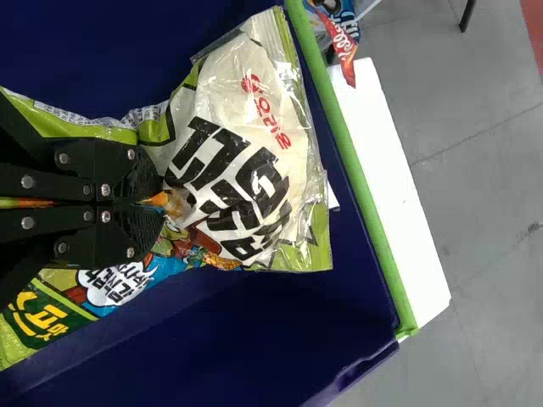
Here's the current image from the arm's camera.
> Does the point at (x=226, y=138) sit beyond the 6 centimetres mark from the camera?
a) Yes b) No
a
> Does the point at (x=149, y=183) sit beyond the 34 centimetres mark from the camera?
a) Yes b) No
b
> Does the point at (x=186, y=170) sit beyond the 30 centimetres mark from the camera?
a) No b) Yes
a
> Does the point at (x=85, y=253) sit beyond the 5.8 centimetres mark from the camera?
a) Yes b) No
a
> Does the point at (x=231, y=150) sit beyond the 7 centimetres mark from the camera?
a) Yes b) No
a
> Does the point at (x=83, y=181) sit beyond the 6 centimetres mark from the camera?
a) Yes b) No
a
